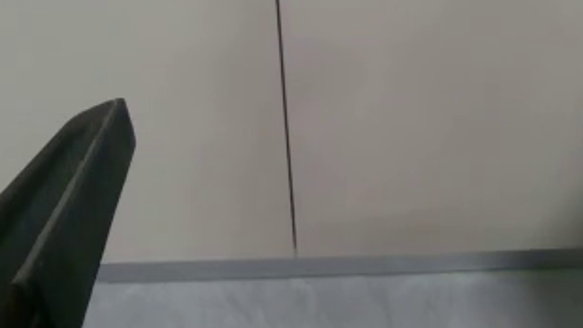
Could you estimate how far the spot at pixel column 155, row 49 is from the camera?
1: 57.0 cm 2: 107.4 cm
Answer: 1: 57.0 cm
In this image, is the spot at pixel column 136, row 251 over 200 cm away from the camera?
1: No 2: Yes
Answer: 1: No
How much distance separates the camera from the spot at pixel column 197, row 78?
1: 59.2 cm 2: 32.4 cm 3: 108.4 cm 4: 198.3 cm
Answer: 1: 59.2 cm
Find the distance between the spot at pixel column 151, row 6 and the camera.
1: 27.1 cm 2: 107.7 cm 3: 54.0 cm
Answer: 3: 54.0 cm
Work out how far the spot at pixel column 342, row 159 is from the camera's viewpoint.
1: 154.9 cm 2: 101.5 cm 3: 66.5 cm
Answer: 3: 66.5 cm
